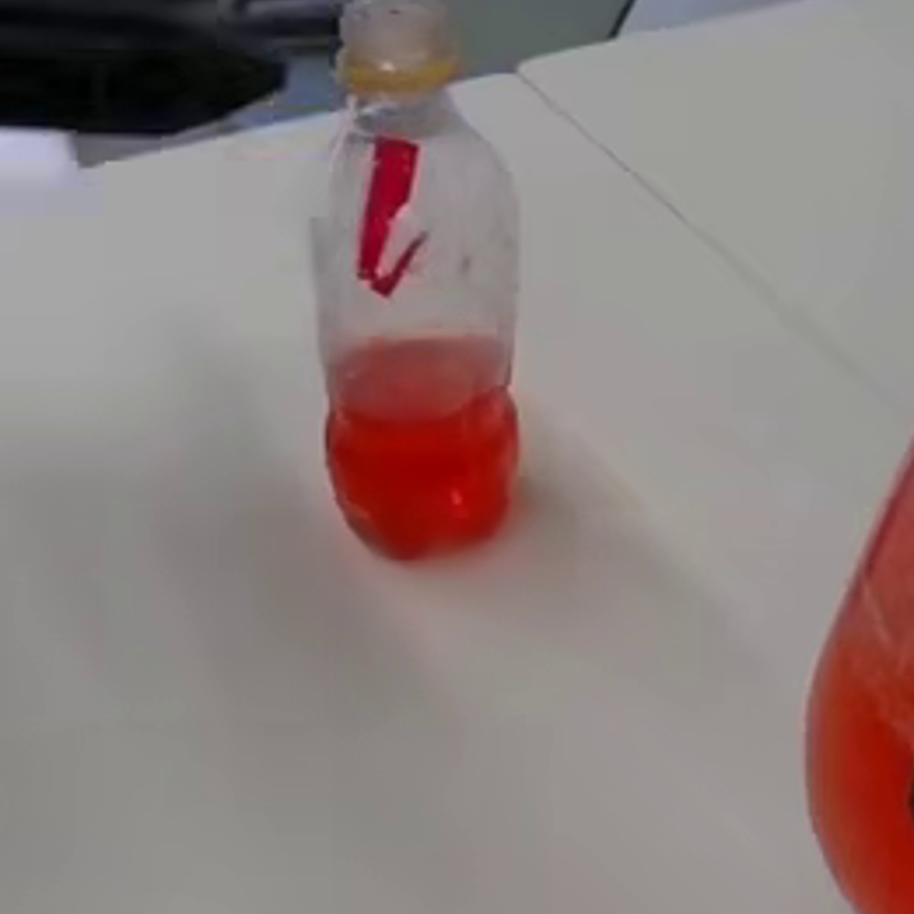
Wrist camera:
1. What width must the gripper clear to close on the red drink seen at (x=418, y=404)? (Unit: centimeters) Round it.
approximately 6 cm
2. Of the red drink seen at (x=418, y=404) and the yellow cap, which one is farther from the camera?
the red drink
3. How far is the bottle seen at (x=418, y=218) away from the red drink seen at (x=418, y=404)? (Unit: centimeters) Round it.
approximately 5 cm
